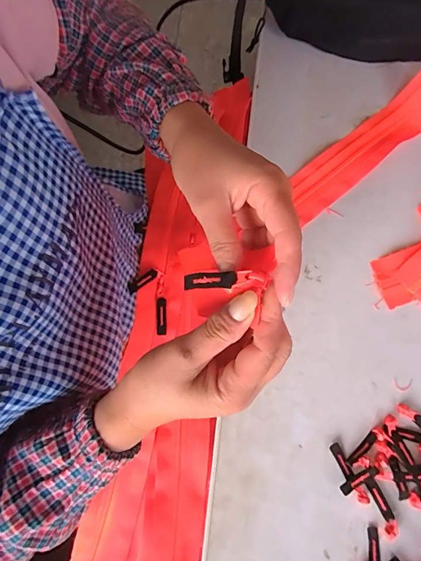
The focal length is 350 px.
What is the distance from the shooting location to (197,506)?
410mm

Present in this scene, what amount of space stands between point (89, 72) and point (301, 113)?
0.292 metres

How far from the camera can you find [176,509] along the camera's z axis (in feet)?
1.314

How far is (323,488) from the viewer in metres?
0.398

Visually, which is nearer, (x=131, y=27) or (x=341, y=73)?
(x=131, y=27)

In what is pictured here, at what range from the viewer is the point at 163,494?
402 mm

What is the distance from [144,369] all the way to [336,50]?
19.96 inches

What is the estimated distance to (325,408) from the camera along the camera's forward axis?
0.413 metres

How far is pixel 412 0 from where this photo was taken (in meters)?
0.413

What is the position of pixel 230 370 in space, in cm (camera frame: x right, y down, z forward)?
(1.3, 5.7, 22.1)

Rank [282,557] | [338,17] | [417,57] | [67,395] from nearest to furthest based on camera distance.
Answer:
[67,395] → [282,557] → [338,17] → [417,57]

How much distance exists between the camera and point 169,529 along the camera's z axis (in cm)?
39.5

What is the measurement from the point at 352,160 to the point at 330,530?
1.472ft

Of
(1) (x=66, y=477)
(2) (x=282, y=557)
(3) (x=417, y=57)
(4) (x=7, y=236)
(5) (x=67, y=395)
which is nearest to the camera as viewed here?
(4) (x=7, y=236)

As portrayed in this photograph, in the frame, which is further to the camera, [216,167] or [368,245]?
[368,245]

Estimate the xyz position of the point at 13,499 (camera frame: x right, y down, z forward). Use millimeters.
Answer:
(-141, 157, 252)

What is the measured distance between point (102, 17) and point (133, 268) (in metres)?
0.247

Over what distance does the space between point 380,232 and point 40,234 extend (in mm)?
397

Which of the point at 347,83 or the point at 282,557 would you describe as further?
the point at 347,83

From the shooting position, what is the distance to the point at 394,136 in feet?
1.532

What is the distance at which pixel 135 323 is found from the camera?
16.58 inches

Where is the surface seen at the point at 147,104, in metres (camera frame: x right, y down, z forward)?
(-0.051, -0.142, 0.283)

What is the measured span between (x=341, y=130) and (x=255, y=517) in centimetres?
49.7
